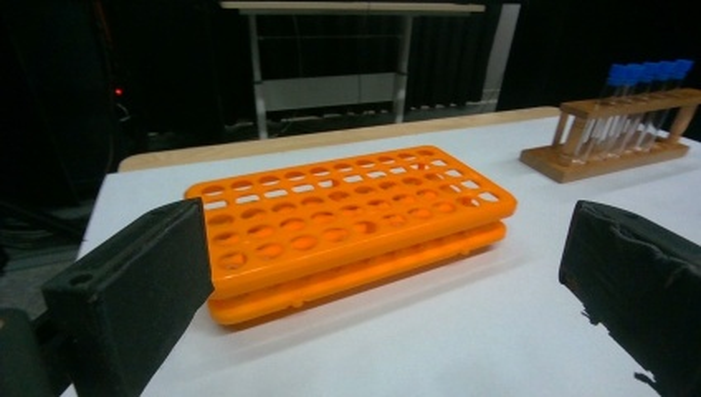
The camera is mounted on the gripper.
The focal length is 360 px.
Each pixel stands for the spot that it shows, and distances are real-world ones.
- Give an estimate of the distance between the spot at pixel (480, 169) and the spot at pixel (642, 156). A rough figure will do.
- About 0.22 meters
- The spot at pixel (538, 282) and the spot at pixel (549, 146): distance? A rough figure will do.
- About 0.26 meters
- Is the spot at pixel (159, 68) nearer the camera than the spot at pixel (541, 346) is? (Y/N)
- N
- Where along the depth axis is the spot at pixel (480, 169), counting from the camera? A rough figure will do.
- About 0.44 meters
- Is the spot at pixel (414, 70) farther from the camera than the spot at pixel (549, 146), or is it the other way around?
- The spot at pixel (414, 70)
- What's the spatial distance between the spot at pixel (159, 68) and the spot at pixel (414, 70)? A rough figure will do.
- About 1.55 meters
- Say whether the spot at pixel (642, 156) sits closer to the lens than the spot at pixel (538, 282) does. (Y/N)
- N
